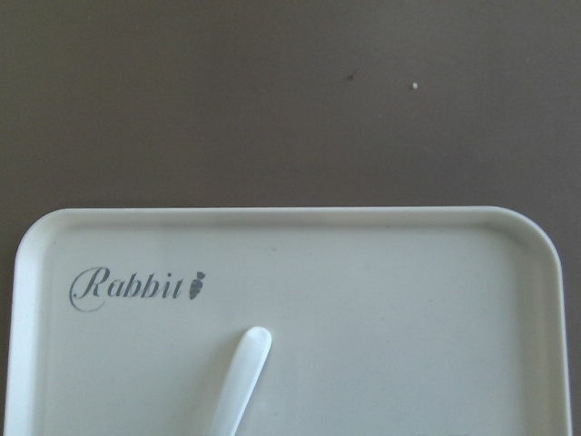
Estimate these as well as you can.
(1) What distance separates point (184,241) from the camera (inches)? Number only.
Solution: 9.9
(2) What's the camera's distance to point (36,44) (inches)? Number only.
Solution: 11.2
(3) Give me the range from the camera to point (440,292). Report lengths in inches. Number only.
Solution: 9.0
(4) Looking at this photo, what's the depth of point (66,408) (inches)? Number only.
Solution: 9.9
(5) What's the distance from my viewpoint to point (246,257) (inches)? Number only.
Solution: 9.7
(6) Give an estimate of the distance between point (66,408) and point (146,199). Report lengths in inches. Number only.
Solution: 5.3
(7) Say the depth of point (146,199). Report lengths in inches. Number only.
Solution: 10.2
